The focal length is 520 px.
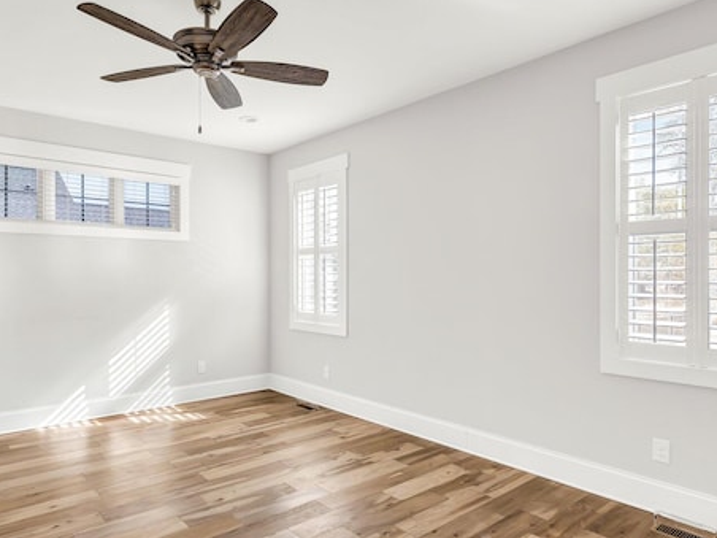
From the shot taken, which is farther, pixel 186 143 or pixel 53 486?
pixel 186 143

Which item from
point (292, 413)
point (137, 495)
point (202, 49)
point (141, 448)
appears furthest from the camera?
point (292, 413)

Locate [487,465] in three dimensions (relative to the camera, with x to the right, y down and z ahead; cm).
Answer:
(90, 138, 370)

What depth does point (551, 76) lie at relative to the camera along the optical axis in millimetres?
3505

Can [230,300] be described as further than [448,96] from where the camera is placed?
Yes

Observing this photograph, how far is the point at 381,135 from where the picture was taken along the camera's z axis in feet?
15.4

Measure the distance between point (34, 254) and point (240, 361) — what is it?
2.40 metres

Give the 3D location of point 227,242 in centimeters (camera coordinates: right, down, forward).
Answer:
(-148, -30, 573)

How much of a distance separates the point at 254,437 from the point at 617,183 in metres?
3.27

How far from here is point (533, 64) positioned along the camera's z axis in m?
3.59

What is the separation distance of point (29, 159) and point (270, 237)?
2.59 meters

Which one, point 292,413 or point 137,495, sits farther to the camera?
point 292,413

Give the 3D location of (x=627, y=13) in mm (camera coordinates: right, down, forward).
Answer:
(1505, -1438, 3001)

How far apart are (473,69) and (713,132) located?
155cm

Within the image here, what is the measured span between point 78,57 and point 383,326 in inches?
124

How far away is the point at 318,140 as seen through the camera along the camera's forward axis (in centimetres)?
540

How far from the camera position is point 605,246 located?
10.6ft

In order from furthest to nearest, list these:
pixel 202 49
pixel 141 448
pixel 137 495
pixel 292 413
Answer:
pixel 292 413 → pixel 141 448 → pixel 137 495 → pixel 202 49

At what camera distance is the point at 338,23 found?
9.85 feet

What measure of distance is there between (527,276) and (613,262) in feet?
1.89

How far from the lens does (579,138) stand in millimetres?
3358

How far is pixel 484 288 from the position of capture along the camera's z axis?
3883 mm

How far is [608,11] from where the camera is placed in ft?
9.77
